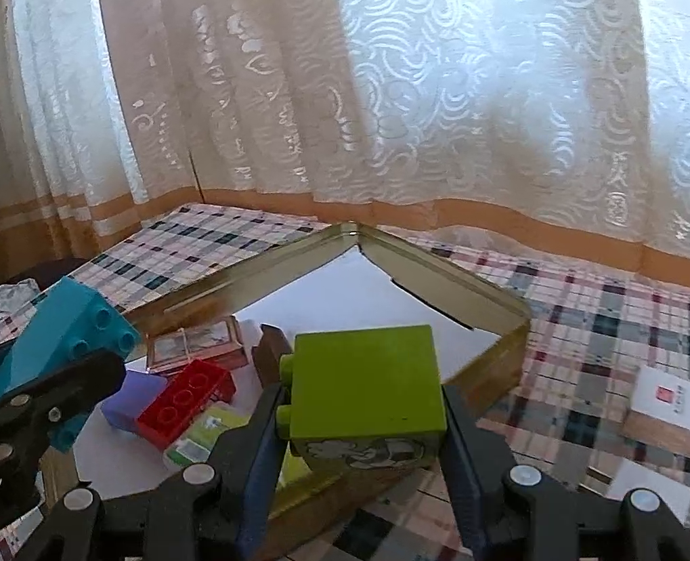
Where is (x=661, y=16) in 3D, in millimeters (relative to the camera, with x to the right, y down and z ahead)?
(235, -201, 196)

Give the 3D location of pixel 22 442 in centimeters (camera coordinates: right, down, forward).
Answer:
(-9.6, 4.7, 8.9)

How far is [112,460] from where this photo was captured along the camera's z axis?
0.705 feet

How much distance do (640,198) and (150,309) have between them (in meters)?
0.407

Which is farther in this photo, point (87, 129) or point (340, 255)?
point (87, 129)

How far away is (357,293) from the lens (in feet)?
1.116

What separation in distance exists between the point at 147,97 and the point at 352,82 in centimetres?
35.7

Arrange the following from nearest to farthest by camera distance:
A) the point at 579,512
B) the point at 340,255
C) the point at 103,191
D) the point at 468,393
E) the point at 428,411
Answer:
the point at 579,512 < the point at 428,411 < the point at 468,393 < the point at 340,255 < the point at 103,191

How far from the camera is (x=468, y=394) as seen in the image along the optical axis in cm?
20.7

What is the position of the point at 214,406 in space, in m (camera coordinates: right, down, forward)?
(-0.073, 0.071, 0.219)

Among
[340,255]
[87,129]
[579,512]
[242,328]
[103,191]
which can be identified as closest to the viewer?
[579,512]

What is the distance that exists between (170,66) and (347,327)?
0.462 metres

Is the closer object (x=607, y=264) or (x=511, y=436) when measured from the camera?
(x=511, y=436)

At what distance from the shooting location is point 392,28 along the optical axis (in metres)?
0.321

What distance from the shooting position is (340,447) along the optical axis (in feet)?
0.315

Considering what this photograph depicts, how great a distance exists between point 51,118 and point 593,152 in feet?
3.315

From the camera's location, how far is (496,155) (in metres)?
0.364

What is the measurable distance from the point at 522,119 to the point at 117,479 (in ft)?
1.345

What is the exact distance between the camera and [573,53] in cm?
24.9

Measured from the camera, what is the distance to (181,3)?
423mm

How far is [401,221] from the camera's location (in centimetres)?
43.9

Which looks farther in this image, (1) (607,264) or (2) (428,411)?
(1) (607,264)

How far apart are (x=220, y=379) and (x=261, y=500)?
0.179 metres
